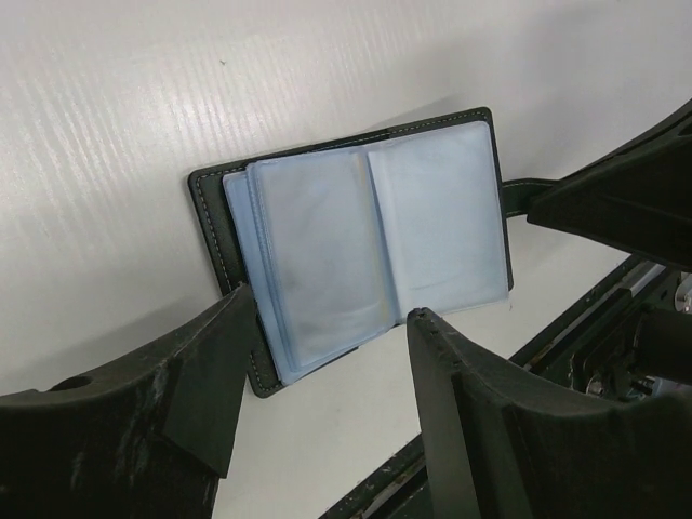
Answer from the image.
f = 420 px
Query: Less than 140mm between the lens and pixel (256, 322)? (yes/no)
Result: No.
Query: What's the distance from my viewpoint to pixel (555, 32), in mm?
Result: Around 292mm.
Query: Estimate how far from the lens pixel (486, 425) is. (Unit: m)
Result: Around 0.070m.
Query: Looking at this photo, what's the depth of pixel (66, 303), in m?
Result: Around 0.149m.
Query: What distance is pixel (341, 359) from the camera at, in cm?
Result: Around 21.8cm.
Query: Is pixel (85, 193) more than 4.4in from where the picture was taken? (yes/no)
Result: Yes.
